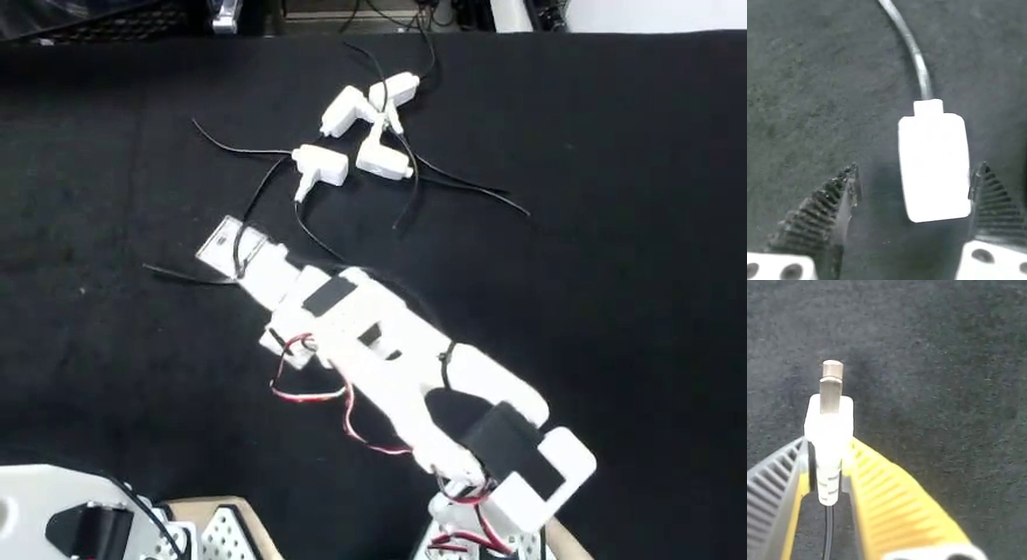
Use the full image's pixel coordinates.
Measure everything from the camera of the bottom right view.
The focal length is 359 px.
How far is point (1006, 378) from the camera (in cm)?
14.4
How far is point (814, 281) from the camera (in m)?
0.126
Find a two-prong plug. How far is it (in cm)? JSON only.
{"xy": [828, 423], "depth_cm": 11.5}
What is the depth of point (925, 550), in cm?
7.7
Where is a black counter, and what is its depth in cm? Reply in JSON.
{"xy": [972, 324], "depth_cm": 13.4}
